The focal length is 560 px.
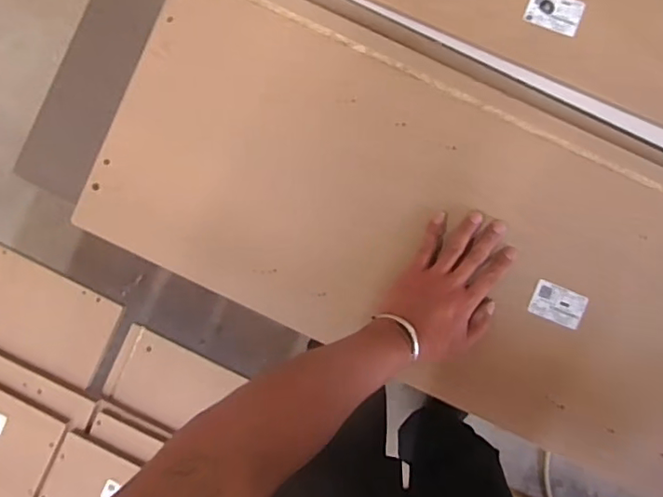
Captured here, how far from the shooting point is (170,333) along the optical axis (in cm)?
141.1

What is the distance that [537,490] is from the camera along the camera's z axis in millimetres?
1299

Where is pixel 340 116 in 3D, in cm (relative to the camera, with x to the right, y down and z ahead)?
(1.3, -15.1, 63.8)

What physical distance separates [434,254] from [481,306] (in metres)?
0.078

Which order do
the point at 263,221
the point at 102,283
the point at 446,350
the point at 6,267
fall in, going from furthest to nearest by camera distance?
the point at 102,283
the point at 6,267
the point at 263,221
the point at 446,350

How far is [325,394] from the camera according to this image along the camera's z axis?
1.570 ft

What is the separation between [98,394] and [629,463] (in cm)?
94.6

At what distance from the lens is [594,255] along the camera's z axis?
610mm

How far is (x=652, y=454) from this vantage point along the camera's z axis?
610 millimetres

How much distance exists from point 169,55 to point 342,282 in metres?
0.327

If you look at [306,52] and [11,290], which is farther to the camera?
[11,290]

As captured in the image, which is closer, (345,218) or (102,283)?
(345,218)

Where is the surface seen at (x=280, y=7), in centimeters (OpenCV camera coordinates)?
(-5.5, -27.6, 64.2)

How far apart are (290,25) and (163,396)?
78.1cm

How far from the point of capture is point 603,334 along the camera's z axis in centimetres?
61.6

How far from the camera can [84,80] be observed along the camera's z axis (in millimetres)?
738

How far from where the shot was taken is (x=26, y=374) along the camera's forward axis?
1135 mm

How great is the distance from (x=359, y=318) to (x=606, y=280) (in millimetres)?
287

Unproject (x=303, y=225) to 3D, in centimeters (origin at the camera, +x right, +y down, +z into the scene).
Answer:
(-3.0, -2.7, 65.8)

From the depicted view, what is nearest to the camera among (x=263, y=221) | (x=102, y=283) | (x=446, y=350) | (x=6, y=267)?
(x=446, y=350)

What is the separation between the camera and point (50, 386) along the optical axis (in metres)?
1.129

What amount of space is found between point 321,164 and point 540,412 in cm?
38.4

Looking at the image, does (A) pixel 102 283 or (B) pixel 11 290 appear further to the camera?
(A) pixel 102 283
